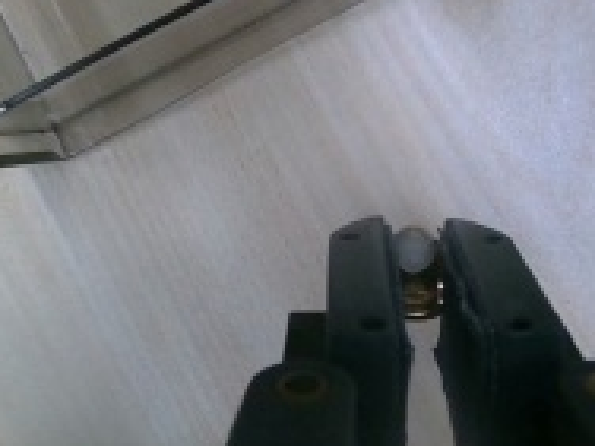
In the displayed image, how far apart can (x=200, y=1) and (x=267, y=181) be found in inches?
1.64

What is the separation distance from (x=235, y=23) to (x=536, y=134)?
60mm

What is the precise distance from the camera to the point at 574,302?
13.0 cm

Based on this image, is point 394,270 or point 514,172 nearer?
point 394,270

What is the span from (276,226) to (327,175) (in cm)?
1.4

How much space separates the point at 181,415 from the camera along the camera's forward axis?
0.145m

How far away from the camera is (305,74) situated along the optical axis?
13.1 centimetres

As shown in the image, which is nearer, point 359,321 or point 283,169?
point 359,321

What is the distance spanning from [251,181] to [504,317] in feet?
0.228

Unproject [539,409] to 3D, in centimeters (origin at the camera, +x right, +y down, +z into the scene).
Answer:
(2.7, 2.1, 7.5)

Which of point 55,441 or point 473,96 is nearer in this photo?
point 473,96

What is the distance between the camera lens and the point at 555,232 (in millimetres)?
129

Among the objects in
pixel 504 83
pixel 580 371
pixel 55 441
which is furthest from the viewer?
pixel 55 441

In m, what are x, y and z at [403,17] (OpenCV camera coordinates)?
(0.020, -0.038, 0.127)

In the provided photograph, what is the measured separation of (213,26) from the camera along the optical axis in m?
0.131

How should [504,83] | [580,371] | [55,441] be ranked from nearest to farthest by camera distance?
[580,371] < [504,83] < [55,441]

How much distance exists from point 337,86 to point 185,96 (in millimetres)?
30

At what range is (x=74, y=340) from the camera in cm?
14.6

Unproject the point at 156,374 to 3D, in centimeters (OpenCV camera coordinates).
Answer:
(-2.9, 3.2, 14.5)

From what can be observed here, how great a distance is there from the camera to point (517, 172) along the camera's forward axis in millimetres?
128

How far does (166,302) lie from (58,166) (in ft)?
0.113

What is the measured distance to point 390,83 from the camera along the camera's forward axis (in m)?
0.129

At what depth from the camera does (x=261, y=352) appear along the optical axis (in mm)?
141
